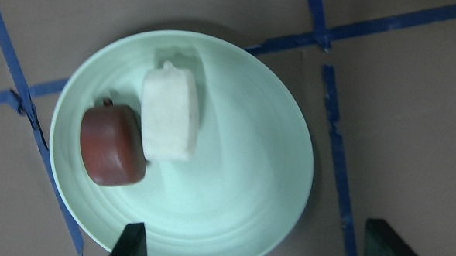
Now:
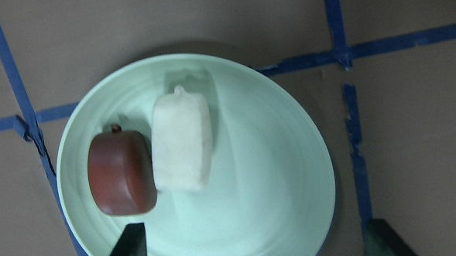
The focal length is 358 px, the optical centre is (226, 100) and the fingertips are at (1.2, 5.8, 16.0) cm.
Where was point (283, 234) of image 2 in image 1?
[265, 207]
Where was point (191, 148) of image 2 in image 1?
[179, 119]
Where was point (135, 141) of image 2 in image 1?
[125, 115]
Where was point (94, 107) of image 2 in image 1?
[86, 82]
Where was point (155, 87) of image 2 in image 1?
[145, 63]
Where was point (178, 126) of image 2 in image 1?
[166, 98]
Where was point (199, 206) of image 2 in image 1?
[186, 179]
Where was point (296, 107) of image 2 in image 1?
[278, 84]
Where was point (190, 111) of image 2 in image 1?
[178, 85]
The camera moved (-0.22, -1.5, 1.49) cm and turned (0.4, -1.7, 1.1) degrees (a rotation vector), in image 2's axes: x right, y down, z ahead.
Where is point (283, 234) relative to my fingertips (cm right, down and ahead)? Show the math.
In image 1: (265, 207)
Lens distortion: small
With the camera's turn undone = (265, 207) rotated by (-0.4, 1.7, -1.1) degrees = (278, 209)
Disparity in y = 209 − 234 = -25 px
Pixels from centre = 209 − 100 = 109 px
Depth = (focal length × move down − pixels from centre × move ahead) / disparity = (358 × (-1.5) − 109 × 1.49) / (-25) = (-537 − 162.41) / (-25) = -699.41 / (-25) = 28.0 cm
Right of the camera = (x − centre x) × depth / focal length = (283 − 226) × 28.0 / 358 = 4.5 cm
Down from the camera = (y − centre y) × depth / focal length = (234 − 100) × 28.0 / 358 = 10.5 cm
Offset = (right, down, depth) − fingertips = (4.5, 10.5, 28.0) − (1.2, 5.8, 16.0) = (3.3, 4.7, 12.0) cm
Is that point where the fingertips would close? no
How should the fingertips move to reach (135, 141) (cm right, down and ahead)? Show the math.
In image 1: (125, 115)
Lens distortion: small
With the camera's turn undone = (125, 115) rotated by (-0.4, 1.7, -1.1) degrees = (137, 119)
Disparity in y = 119 − 141 = -22 px
Pixels from centre = 119 − 100 = 19 px
Depth = (focal length × move down − pixels from centre × move ahead) / disparity = (358 × (-1.5) − 19 × 1.49) / (-22) = (-537 − 28.31) / (-22) = -565.31 / (-22) = 25.7 cm
Right of the camera = (x − centre x) × depth / focal length = (135 − 226) × 25.7 / 358 = -6.5 cm
Down from the camera = (y − centre y) × depth / focal length = (141 − 100) × 25.7 / 358 = 2.9 cm
Offset = (right, down, depth) − fingertips = (-6.5, 2.9, 25.7) − (1.2, 5.8, 16.0) = (-7.7, -2.9, 9.7) cm
Is that point where the fingertips would close? no
